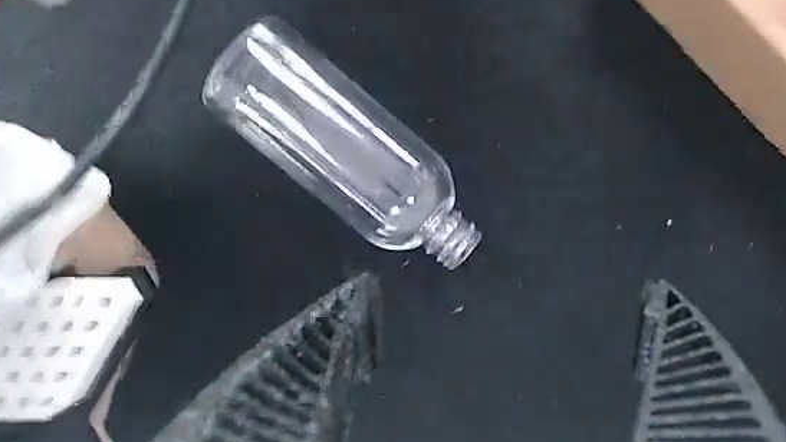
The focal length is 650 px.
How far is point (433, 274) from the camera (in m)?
0.263
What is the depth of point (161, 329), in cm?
26.1
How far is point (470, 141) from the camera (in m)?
0.261
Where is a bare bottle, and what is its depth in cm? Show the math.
Location: (335, 148)
Edge pixels: (225, 47), (469, 255)
Size in the image = √((469 − 225)² + (255 − 47)²) = 321 px
Physical size ≈ 12.2 cm
Distance = focal length × physical size / size in the image = 650 × 12.2 / 321 = 24.7 cm
